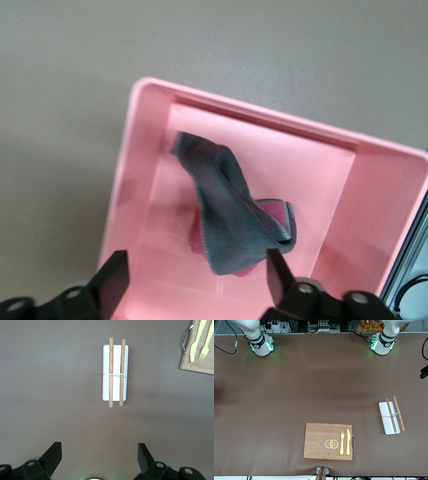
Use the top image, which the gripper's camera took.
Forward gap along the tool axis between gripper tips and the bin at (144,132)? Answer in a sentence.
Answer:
Depth-wise, along the approach, the bin at (144,132) lies in front of the fingers by 3.3 in.
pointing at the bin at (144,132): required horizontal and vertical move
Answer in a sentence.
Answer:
To line the gripper up with the bin at (144,132), it should move 2.1 in to the left and 3.0 in up.
